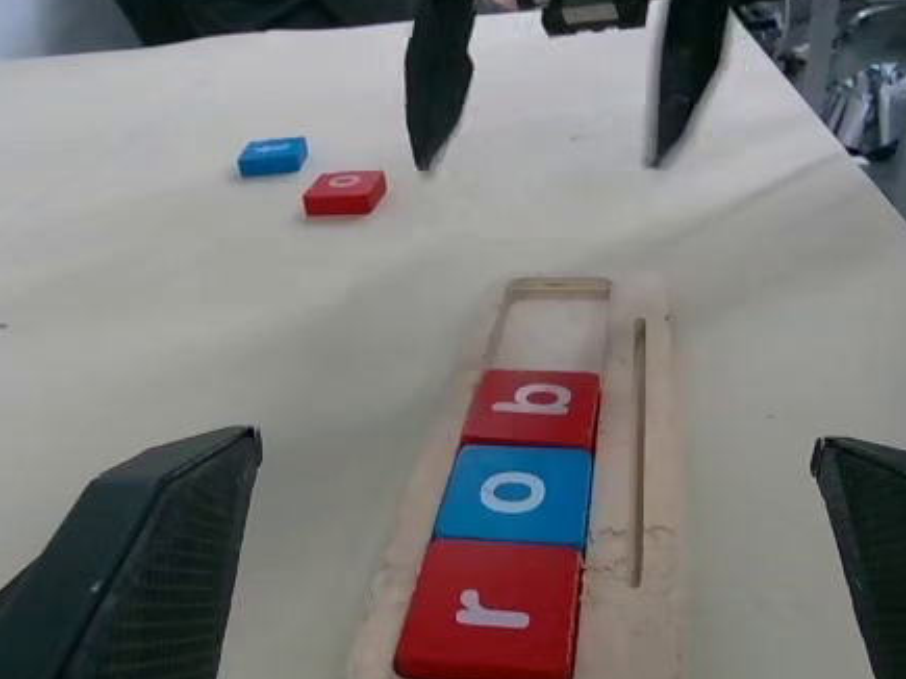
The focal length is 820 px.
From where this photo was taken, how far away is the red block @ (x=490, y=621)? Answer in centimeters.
14.1 centimeters
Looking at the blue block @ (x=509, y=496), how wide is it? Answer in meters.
0.029 meters
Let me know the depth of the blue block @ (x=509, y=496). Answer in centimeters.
16.6 centimeters
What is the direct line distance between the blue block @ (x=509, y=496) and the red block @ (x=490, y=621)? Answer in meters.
0.032 meters
